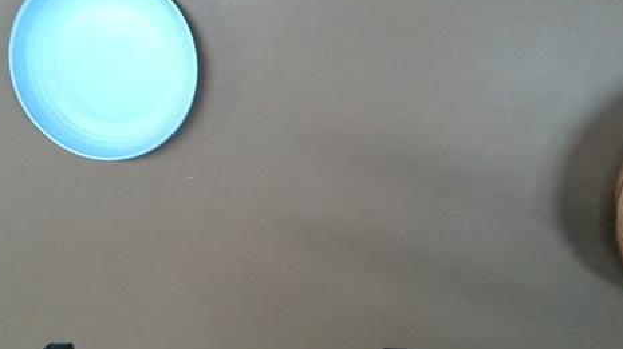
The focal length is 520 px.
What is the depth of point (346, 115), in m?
0.561
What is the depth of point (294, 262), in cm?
60.6
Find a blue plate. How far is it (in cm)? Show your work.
Pixel: (103, 56)
Edge pixels: (10, 62), (196, 62)
Apparent size = 196 - 10 = 186 px
Actual size ≈ 19.5 cm
Distance from the camera = focal length * actual size / apparent size = 520 * 19.5 / 186 = 54.5 cm
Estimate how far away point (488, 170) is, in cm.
56.8
